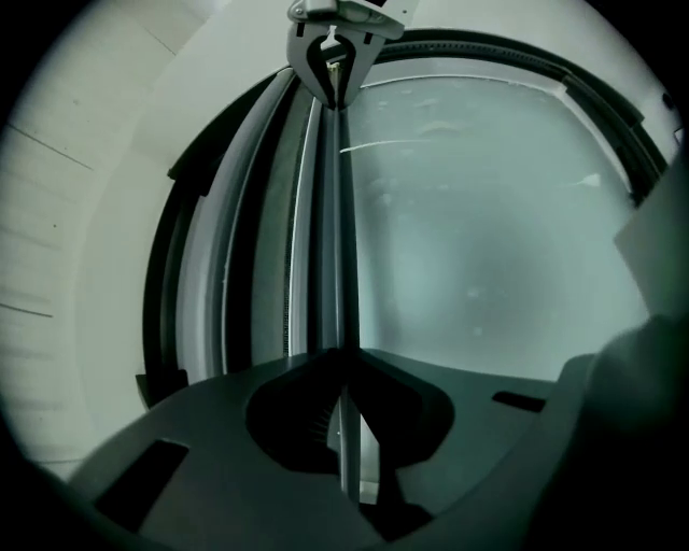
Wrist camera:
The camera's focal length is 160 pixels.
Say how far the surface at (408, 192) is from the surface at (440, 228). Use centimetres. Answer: Around 5.3 centimetres
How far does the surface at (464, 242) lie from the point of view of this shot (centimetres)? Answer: Around 14.5 centimetres
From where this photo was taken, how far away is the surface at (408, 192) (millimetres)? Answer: Around 162 millimetres
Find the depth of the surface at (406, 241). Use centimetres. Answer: Around 15.9 centimetres
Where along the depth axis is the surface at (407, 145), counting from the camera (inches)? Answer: Around 7.0 inches
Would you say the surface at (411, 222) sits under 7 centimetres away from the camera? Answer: No
